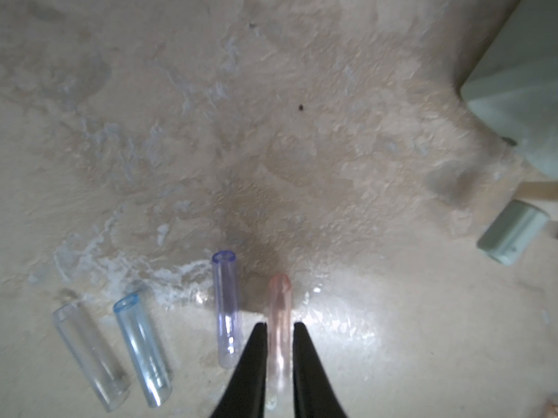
The distance between the lens and the pink cap at pixel (280, 301) is 0.102 metres.
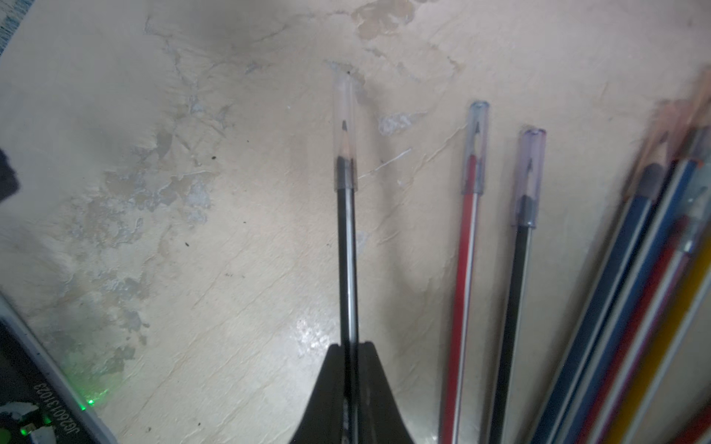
The distance between the lens and the spot at (276, 173) is 0.159 metres.
